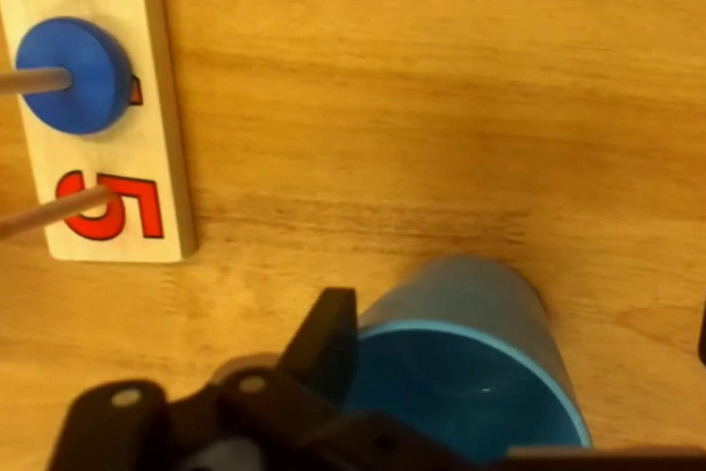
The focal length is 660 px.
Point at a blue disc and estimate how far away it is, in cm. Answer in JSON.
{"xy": [68, 44], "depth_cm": 21.2}
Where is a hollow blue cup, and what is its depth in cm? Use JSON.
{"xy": [460, 371], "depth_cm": 23.4}
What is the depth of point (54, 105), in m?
0.220
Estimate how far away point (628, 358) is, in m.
0.232
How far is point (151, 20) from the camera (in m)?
0.219
